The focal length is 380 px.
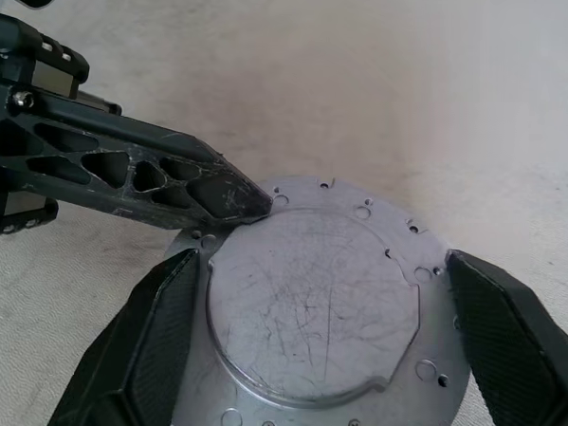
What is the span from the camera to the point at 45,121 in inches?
3.57

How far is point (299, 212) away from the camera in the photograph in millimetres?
110

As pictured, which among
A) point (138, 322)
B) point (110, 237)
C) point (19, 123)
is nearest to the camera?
point (138, 322)

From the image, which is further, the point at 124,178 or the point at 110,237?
the point at 110,237

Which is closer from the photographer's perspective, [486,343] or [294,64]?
[486,343]

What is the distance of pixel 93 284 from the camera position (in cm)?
16.0

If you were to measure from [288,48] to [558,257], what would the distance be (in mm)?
183

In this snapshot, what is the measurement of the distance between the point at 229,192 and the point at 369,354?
5.6 centimetres

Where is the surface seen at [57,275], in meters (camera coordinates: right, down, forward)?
(-0.099, 0.027, 0.162)

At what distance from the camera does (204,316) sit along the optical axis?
0.09 m

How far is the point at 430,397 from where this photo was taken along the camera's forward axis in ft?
0.28

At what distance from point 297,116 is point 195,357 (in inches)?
5.81

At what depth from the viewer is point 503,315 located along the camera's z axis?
74 mm

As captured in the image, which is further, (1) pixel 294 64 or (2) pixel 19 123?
(1) pixel 294 64

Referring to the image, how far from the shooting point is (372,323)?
9.1 cm

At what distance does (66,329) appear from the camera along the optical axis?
149mm

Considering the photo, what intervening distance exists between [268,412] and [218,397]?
0.039 feet

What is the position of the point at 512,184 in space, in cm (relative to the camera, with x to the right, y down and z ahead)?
(10.8, -1.3, 17.6)

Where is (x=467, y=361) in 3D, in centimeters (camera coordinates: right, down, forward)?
(4.3, 3.4, 8.7)

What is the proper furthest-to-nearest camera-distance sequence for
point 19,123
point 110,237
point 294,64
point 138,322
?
point 294,64 → point 110,237 → point 19,123 → point 138,322

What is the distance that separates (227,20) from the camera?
0.816ft

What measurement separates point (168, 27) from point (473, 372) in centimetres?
25.7
